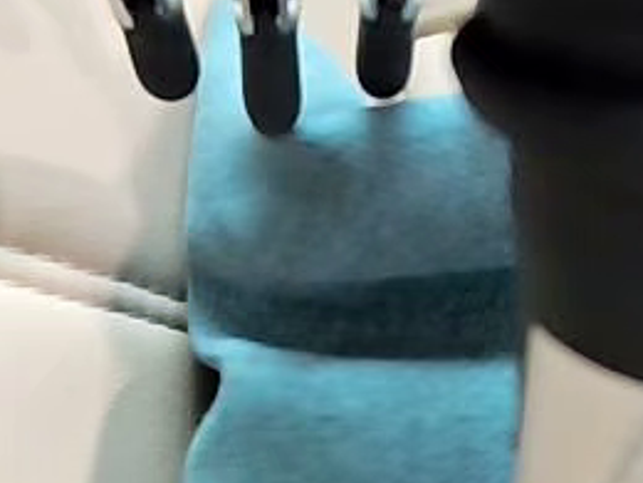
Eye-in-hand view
Which is more close to camera, the point at x=97, y=187 or the point at x=285, y=23? the point at x=285, y=23
is the point at x=342, y=402 closer than 200mm to the camera
(yes/no) yes
Next, the distance between the point at x=530, y=45 and the point at x=60, y=251. No need to be exact. 165mm
So how far away from us is the point at x=307, y=439 in this picture? No need to be exact. 157mm
